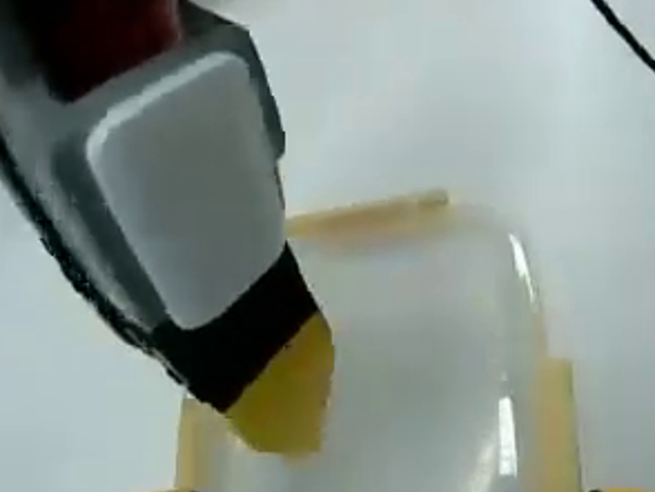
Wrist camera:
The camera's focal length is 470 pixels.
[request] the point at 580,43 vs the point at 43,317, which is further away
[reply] The point at 43,317
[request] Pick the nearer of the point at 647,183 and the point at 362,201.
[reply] The point at 647,183
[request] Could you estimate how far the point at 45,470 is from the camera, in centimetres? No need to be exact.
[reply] Roughly 26 centimetres
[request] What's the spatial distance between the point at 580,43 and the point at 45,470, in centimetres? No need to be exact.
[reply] Roughly 47 centimetres
